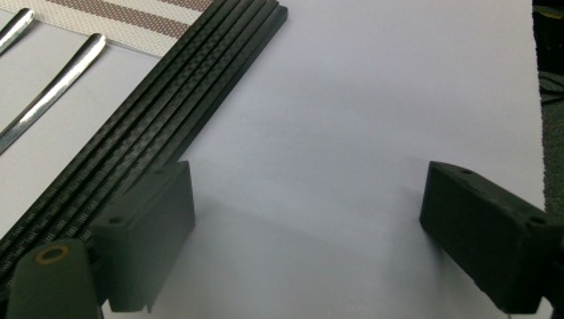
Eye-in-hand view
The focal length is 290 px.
Q: Could you figure out which of the point at (250, 295) and the point at (512, 150) is farther away?
A: The point at (512, 150) is more distant.
Q: Could you figure out which of the point at (405, 120) and the point at (260, 271) is farther away?
A: The point at (405, 120) is more distant.
Q: At what distance from the camera does the point at (431, 83) appear?
A: The point at (431, 83) sits about 0.132 m away.
Q: More than 0.06 m between the camera and the point at (229, 99)? (Y/N)
A: Y
Q: Give me the direct distance from the point at (229, 99) to the point at (250, 295).
A: My estimate is 0.080 m.
Q: If I'm looking through this camera, how far away is the point at (438, 95)?
A: Approximately 0.129 m.
Q: Please compute the straight-line distance between the point at (438, 95) and the point at (512, 150).
A: Looks like 0.037 m.
